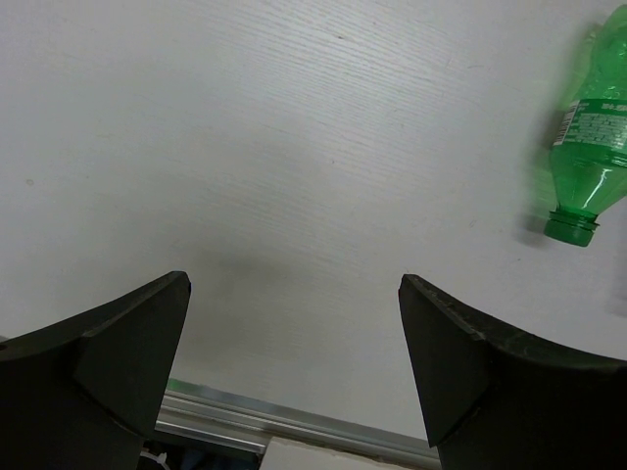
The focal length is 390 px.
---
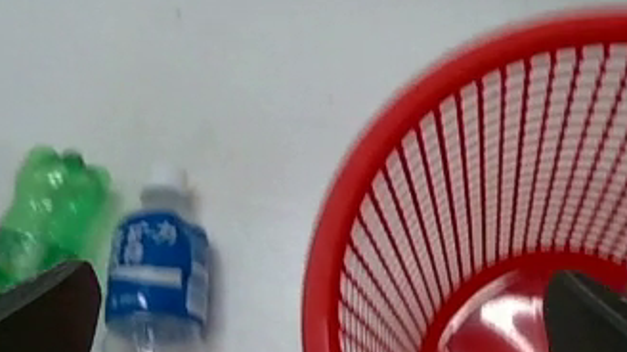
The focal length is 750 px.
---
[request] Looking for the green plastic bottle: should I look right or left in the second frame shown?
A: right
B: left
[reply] B
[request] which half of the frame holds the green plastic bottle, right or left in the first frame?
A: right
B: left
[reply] A
